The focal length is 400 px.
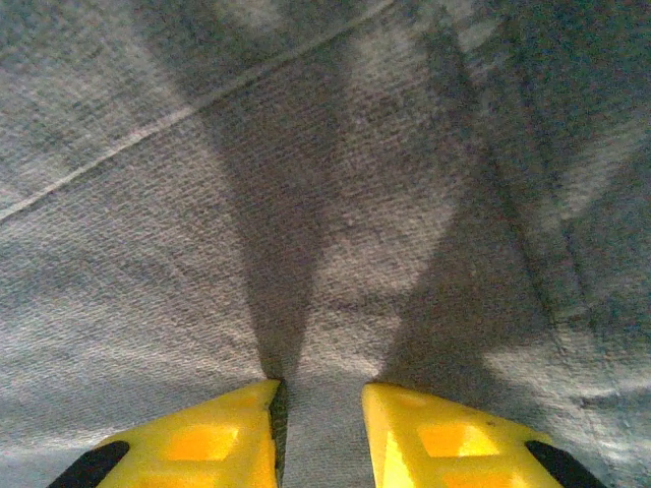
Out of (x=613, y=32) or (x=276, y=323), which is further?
(x=276, y=323)

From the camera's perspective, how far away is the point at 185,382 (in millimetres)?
98

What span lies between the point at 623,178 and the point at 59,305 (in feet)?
0.36

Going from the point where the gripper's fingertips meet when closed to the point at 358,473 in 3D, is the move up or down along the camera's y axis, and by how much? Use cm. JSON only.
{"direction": "down", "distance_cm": 2.8}

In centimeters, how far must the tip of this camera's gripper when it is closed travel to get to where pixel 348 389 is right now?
0.5

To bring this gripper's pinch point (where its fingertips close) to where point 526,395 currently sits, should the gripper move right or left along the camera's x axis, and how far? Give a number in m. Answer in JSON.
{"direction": "right", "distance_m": 0.044}

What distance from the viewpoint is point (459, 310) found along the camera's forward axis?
0.252 feet

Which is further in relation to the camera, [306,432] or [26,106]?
[306,432]

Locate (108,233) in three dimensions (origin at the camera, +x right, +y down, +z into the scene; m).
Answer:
(-0.041, -0.003, 0.076)

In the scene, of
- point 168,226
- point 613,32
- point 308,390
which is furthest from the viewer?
point 308,390

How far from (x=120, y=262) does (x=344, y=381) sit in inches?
2.13

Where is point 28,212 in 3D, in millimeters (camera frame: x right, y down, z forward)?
(-56, -7, 75)

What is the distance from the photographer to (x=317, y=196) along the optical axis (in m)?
0.07

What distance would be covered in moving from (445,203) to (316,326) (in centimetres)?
3.6

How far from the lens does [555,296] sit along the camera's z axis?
73mm

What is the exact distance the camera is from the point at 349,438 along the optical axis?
103 mm

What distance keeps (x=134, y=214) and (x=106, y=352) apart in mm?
42

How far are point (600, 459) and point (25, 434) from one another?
6.26 inches

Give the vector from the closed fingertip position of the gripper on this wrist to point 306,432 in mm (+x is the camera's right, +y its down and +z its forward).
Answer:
(-6, 12, 10)

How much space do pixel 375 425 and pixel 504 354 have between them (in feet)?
0.10

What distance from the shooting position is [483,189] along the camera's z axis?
2.50 inches

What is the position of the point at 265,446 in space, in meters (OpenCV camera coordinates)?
(-0.010, 0.035, 0.069)

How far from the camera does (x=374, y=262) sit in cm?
7.3

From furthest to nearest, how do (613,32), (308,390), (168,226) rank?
1. (308,390)
2. (168,226)
3. (613,32)

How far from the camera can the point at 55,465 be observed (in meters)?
0.13

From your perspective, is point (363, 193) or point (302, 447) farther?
point (302, 447)

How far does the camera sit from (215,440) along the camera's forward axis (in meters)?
0.07
